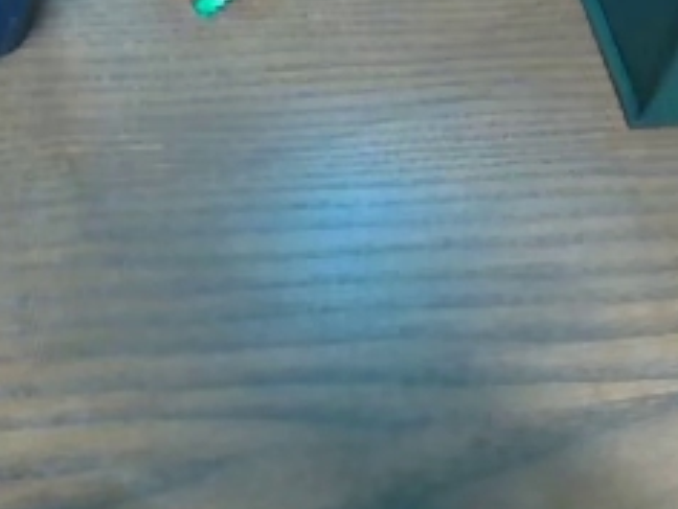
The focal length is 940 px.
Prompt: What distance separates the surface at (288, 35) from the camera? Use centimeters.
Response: 24.3 centimeters

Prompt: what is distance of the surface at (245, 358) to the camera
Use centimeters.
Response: 19.5 centimeters

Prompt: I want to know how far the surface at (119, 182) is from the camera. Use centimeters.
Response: 21.6 centimeters

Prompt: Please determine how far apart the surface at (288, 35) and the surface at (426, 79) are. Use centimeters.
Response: 3.7 centimeters

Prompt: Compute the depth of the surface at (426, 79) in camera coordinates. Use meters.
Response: 0.238 meters

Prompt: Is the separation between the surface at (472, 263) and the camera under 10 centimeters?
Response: no

